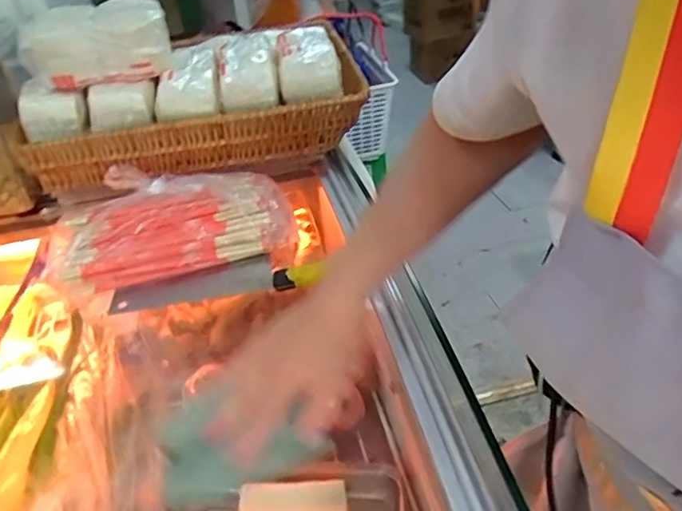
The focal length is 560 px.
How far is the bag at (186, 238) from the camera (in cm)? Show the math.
Endpoints: (50, 239), (289, 207)
Actual size ≈ 27.0 cm
Size in pixels = √((289 - 50)² + (239 - 207)²) = 241 px
Depth = focal length · actual size / size in pixels = 560 · 27.0 / 241 = 62.7 cm
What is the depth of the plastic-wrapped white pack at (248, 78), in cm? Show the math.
Endpoints: (248, 34), (248, 110)
Actual size ≈ 9.1 cm
Size in pixels = 110 - 34 = 76 px
Depth = focal length · actual size / size in pixels = 560 · 9.1 / 76 = 67.1 cm
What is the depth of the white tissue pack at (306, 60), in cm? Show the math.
Endpoints: (310, 26), (310, 102)
Actual size ≈ 8.8 cm
Size in pixels = 102 - 26 = 76 px
Depth = focal length · actual size / size in pixels = 560 · 8.8 / 76 = 64.8 cm
